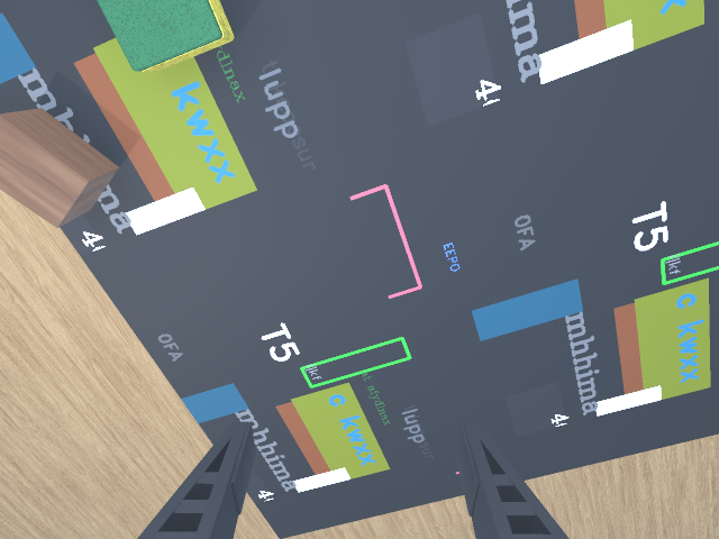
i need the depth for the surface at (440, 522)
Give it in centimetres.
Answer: ~163.8 cm.
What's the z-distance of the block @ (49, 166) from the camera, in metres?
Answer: ~0.295 m.
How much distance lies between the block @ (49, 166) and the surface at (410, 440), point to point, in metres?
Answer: ~0.407 m.
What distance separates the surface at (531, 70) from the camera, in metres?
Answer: ~0.309 m.
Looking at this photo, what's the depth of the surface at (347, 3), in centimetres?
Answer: ~29.1 cm.
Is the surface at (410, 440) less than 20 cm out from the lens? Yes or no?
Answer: No.
